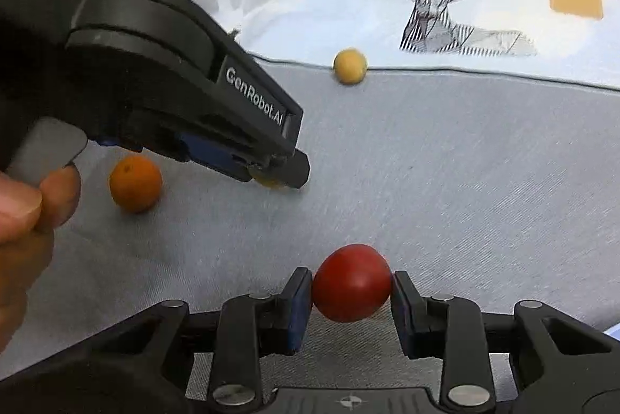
Looking at the small yellow fruit seen at x=351, y=64, how wide is it? Answer: 0.026 m.
How wide is the red fruit seen at x=351, y=286, so I know how far to open the claw? Answer: 0.029 m.
